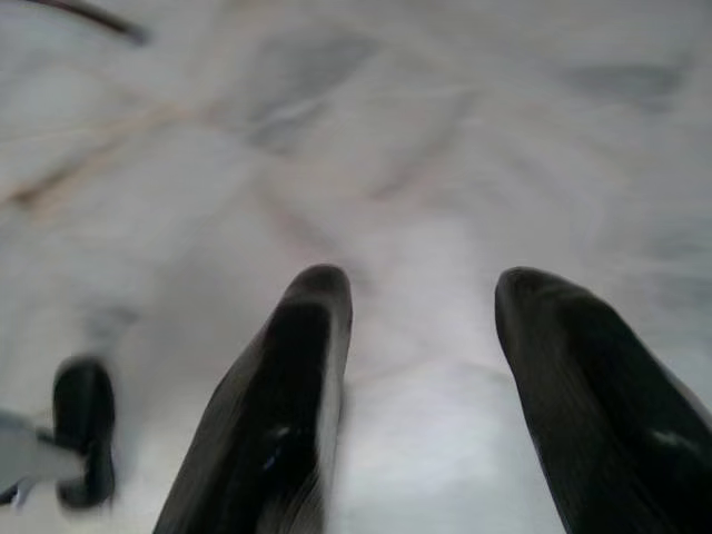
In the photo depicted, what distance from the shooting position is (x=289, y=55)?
802 millimetres

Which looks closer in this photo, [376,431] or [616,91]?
[376,431]

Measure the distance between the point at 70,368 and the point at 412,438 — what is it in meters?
0.492

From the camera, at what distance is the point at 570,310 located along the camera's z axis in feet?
0.236

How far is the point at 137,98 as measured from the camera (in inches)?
31.41

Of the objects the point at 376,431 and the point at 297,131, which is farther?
the point at 297,131

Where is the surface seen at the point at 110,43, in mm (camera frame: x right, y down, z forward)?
(-452, -403, 817)

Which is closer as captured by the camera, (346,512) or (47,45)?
(346,512)

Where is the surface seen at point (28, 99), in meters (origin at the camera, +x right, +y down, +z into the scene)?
(-0.595, -0.298, 0.808)

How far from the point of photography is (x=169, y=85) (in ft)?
2.619

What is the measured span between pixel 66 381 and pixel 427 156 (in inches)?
25.53

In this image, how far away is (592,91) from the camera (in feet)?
2.626

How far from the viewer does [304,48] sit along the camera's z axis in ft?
2.639

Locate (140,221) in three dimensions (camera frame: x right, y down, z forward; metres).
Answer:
(-0.369, -0.072, 0.761)

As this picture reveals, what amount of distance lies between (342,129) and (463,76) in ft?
0.786

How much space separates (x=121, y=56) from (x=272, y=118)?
1.009 ft

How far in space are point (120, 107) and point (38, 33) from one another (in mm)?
224

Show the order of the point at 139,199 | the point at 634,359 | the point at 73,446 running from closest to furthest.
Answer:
the point at 634,359 < the point at 73,446 < the point at 139,199

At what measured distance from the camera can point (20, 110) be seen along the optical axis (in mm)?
805

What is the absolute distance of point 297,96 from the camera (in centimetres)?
79.0

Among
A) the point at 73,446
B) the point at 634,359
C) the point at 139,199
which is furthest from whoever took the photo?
the point at 139,199

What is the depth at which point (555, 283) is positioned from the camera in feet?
0.275

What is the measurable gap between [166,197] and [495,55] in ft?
2.082
